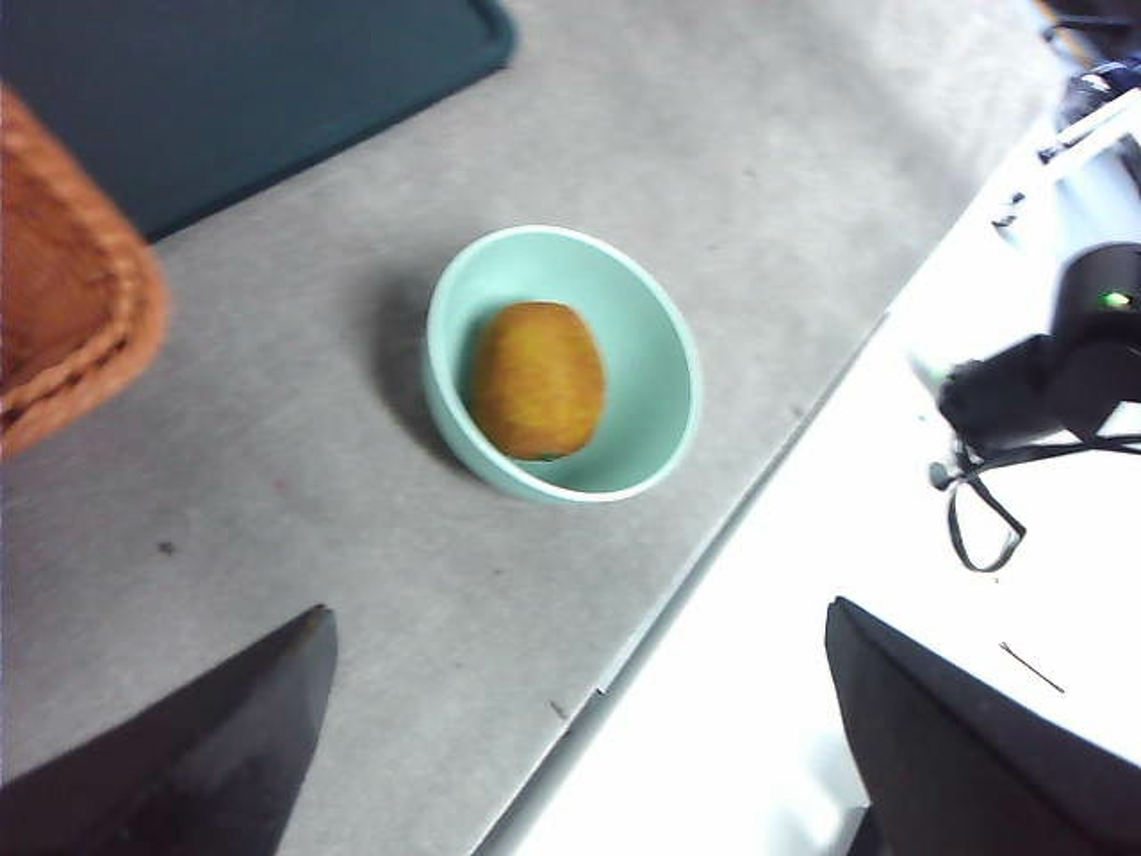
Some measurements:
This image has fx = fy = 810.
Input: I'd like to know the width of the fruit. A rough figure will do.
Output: 6 cm
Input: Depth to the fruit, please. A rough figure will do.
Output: 33 cm
